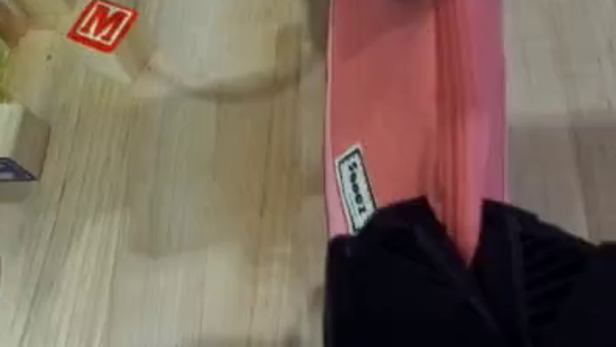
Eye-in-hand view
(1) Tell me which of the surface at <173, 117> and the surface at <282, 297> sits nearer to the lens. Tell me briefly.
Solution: The surface at <282, 297>, it seems.
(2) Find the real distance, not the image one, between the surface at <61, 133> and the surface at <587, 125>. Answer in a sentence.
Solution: That's roughly 27.8 cm.
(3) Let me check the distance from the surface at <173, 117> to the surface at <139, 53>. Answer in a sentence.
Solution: My estimate is 4.2 cm.
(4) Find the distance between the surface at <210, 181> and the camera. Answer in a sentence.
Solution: I'd say 29.2 cm.
